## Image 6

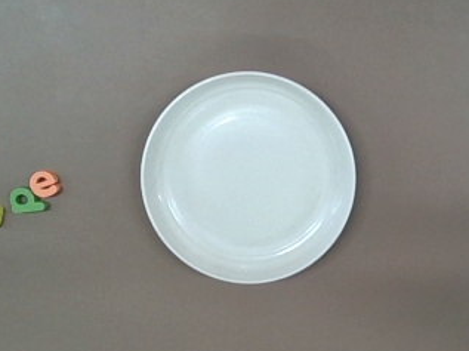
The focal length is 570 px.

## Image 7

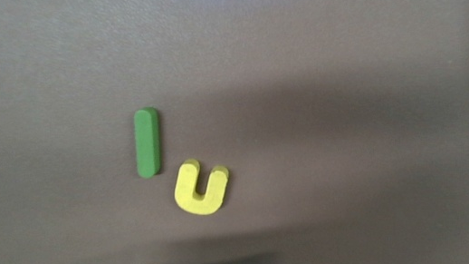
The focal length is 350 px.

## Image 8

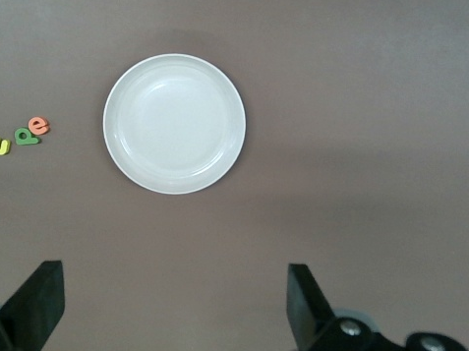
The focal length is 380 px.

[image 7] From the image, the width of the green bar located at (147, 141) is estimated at eleven millimetres.
